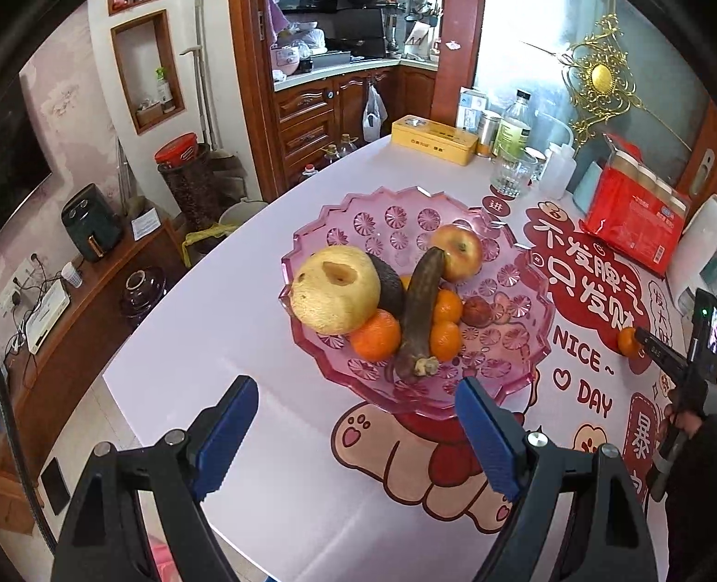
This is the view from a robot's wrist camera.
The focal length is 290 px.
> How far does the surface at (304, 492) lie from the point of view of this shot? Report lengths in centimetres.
It's about 20.0cm away.
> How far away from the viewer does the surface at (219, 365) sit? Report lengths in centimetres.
The surface at (219, 365) sits about 27.0cm away.
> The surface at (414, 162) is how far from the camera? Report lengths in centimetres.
The surface at (414, 162) sits about 53.0cm away.
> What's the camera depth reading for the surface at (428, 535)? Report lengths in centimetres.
Roughly 17.6cm.
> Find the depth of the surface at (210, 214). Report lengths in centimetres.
Its depth is about 121.1cm.
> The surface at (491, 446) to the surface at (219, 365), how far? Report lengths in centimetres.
The distance is about 27.5cm.
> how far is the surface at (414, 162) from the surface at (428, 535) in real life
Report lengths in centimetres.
Around 59.7cm, point to point.
